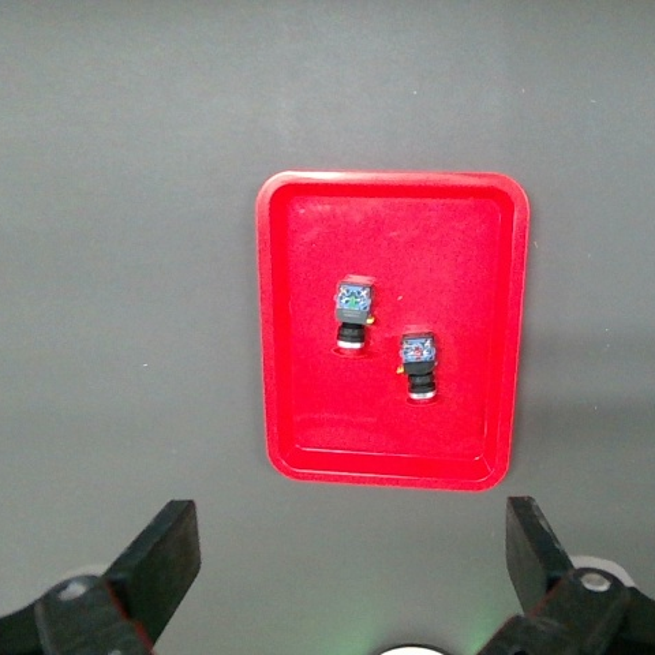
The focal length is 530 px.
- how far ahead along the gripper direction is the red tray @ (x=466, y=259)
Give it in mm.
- 390mm
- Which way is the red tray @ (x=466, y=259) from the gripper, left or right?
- Right
